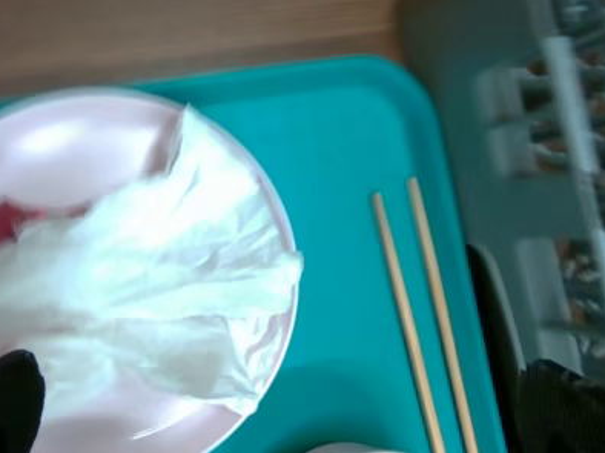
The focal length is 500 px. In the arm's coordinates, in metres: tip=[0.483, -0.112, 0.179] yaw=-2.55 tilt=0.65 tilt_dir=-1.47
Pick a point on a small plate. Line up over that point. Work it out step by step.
Small plate: at (46, 155)
Going straight down, the gripper lands at: (169, 302)
Offset right in the picture ≈ -0.060 m
Offset up in the picture ≈ 0.069 m
Picture right, in the arm's axes = (cos(yaw), sin(yaw)) = (cos(-2.55), sin(-2.55)) = (-0.830, -0.558)
Picture up, in the arm's axes = (-sin(yaw), cos(yaw)) = (0.558, -0.830)
Move = offset right · picture right + offset up · picture up = -0.060 · (-0.830, -0.558) + 0.069 · (0.558, -0.830) = (0.088, -0.024) m
Goal = tip + move = (0.483, -0.112) + (0.088, -0.024) = (0.571, -0.136) m
Length of the move = √(0.088² + (-0.024)²) = 0.091 m
Lined up to begin with (within 0.02 m)? 0.091 ≥ 0.02, so no
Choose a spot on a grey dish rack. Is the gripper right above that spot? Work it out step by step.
Grey dish rack: at (585, 42)
Going straight down, the gripper lands at: (169, 302)
Offset right in the picture ≈ 0.286 m
Offset up in the picture ≈ 0.179 m
Picture right, in the arm's axes = (cos(yaw), sin(yaw)) = (cos(-2.55), sin(-2.55)) = (-0.830, -0.558)
Picture up, in the arm's axes = (-sin(yaw), cos(yaw)) = (0.558, -0.830)
Move = offset right · picture right + offset up · picture up = 0.286 · (-0.830, -0.558) + 0.179 · (0.558, -0.830) = (-0.137, -0.308) m
Goal = tip + move = (0.483, -0.112) + (-0.137, -0.308) = (0.346, -0.420) m
Length of the move = √((-0.137)² + (-0.308)²) = 0.337 m
Lined up (within 0.02 m)? 0.337 ≥ 0.02, so no
